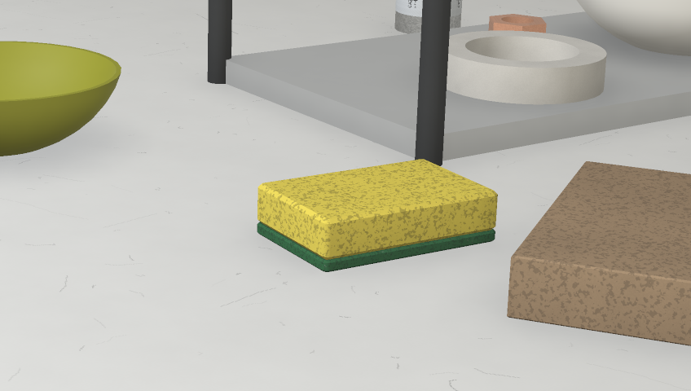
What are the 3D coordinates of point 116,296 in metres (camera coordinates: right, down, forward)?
(-0.106, 0.047, 0.783)

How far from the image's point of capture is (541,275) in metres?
0.763

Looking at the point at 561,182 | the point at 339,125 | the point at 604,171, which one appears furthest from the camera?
the point at 339,125

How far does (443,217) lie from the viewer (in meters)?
0.853

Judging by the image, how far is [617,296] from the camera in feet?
2.474

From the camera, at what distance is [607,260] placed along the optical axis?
764 mm

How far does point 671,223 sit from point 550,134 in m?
0.252

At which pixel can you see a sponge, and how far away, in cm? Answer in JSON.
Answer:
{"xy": [376, 213], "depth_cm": 83.0}

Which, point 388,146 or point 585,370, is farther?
point 388,146

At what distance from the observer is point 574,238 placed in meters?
0.792

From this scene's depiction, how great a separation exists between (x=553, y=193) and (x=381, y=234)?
16.2 cm

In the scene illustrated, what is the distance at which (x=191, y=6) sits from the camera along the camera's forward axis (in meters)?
1.430

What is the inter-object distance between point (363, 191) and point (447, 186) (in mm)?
45

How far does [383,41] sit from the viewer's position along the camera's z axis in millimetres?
1244

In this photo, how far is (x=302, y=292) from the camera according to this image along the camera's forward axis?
2.612 feet

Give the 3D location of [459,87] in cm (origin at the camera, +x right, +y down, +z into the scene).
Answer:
(7.4, -7.0, 110.1)

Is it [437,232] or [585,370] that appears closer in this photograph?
[585,370]

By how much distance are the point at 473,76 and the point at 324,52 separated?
15.1 centimetres
